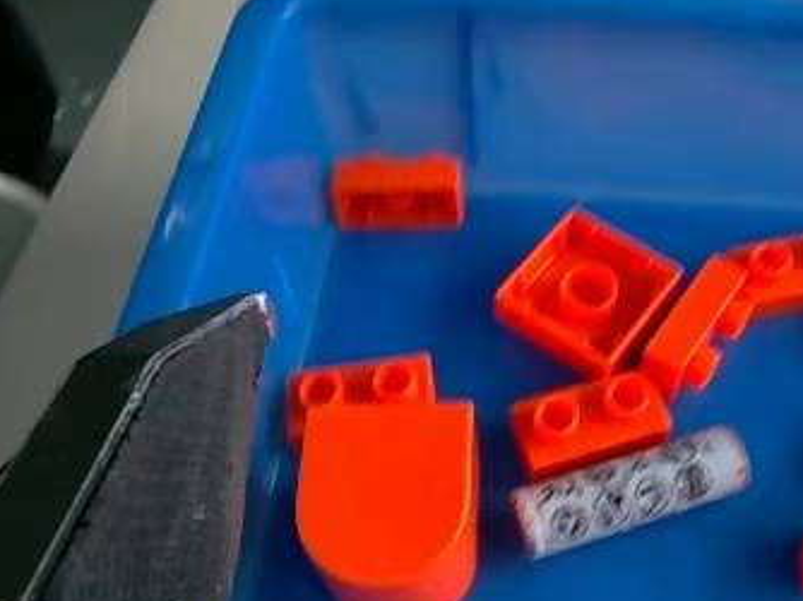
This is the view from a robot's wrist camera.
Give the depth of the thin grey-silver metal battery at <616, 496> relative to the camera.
Approx. 0.181 m.
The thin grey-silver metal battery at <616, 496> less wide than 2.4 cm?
Yep.
